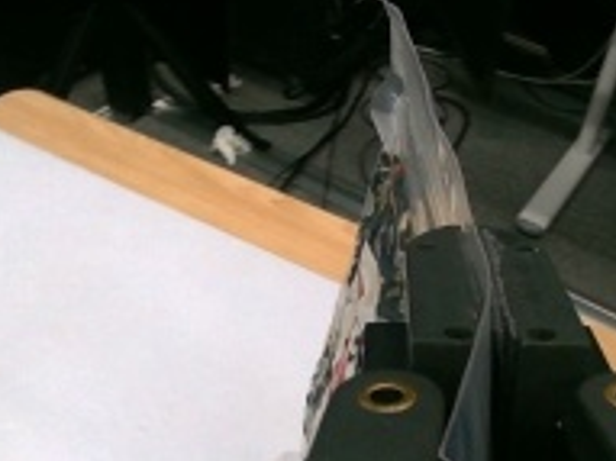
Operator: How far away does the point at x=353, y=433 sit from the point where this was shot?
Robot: 0.067 m.
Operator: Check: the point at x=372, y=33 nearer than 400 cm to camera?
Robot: Yes.
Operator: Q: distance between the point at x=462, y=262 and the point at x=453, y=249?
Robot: 0.006 m.
